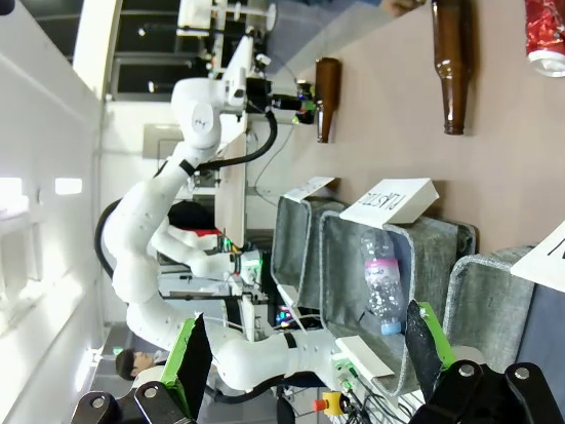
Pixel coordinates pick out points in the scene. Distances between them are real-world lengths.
- the point at 325,81 distance from the point at 444,277: 56.4 centimeters
- the point at 23,243 farther than the point at 444,277 by: 223.3 centimeters
- more distant: the point at 325,81 or the point at 155,79: The point at 155,79
- 3D dist the point at 305,412 to the point at 155,79: 494.3 centimeters
- Euclidean distance the point at 368,179 to the point at 389,105: 14.5 centimeters
- distance from camera to the point at 389,105: 61.9 centimeters
- closer one (the point at 305,412, the point at 368,179): The point at 368,179
